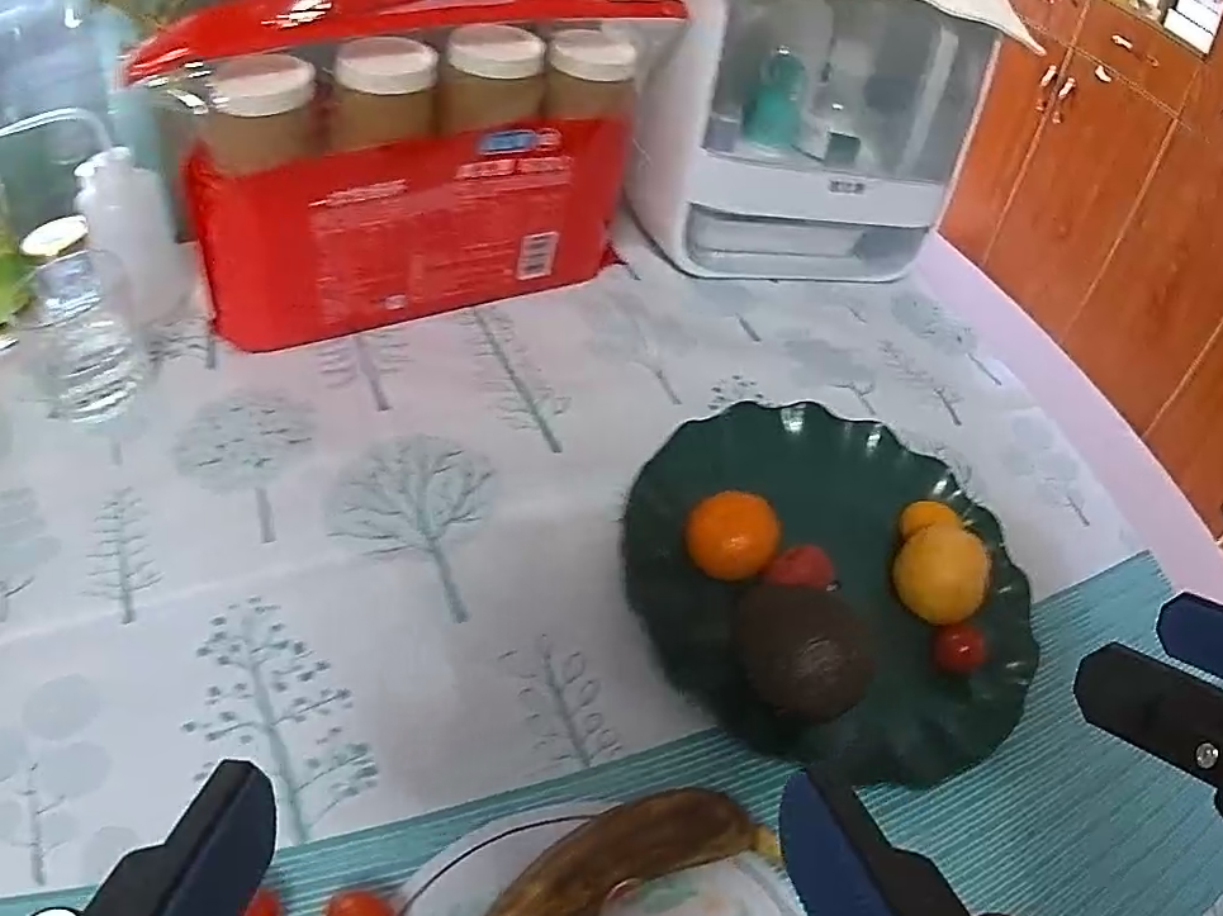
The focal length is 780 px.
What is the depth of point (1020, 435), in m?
0.50
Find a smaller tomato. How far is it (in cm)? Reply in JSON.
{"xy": [356, 915], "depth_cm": 27.2}
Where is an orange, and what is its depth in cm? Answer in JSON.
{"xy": [729, 531], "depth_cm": 37.3}
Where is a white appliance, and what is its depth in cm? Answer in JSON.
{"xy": [807, 119], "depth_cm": 46.8}
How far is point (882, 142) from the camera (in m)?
0.48
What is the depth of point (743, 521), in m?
0.37
